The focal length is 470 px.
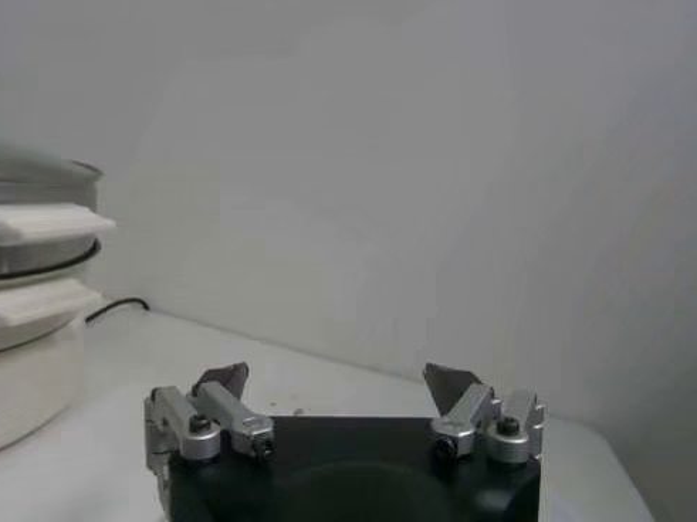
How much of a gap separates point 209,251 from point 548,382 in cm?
47.8

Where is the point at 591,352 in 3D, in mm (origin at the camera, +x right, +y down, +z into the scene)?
(285, 108, 566)

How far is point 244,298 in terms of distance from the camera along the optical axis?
65.7cm

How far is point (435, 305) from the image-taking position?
59.7cm

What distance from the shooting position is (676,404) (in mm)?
555

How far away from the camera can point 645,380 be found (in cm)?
55.8

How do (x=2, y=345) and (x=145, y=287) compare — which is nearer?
(x=2, y=345)

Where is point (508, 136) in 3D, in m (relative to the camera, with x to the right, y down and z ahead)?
(0.182, -0.142, 0.545)

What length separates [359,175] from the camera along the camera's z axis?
0.59 meters

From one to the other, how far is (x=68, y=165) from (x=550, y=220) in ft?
1.64

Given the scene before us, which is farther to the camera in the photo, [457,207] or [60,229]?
[457,207]

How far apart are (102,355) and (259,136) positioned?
13.32 inches

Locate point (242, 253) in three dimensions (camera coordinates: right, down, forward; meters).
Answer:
(-0.151, -0.011, 0.646)

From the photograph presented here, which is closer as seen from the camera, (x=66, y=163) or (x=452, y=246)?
(x=66, y=163)

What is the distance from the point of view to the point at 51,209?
12.55 inches

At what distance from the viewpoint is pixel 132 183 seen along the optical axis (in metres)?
0.67

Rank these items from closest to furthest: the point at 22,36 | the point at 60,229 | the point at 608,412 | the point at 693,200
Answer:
the point at 60,229
the point at 693,200
the point at 608,412
the point at 22,36

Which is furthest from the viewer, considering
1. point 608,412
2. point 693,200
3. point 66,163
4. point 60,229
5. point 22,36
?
point 22,36

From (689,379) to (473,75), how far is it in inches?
16.60

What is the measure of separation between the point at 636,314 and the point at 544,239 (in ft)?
0.43

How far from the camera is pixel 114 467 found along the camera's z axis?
36.1cm

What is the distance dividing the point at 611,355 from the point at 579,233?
149 mm

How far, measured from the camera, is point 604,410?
1.882ft
